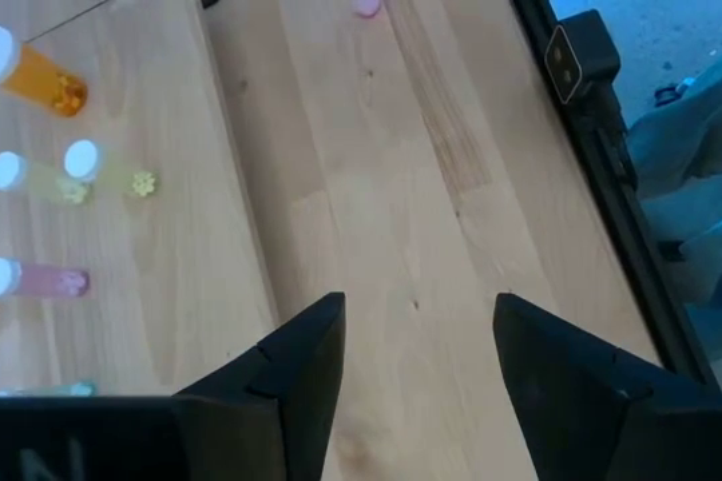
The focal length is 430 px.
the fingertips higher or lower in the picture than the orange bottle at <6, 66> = lower
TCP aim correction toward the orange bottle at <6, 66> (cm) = 28.7 to the left, then 7.1 up
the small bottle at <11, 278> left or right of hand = left
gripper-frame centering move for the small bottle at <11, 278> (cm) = 25.9 to the left, then 6.5 down
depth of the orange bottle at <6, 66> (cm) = 31.6
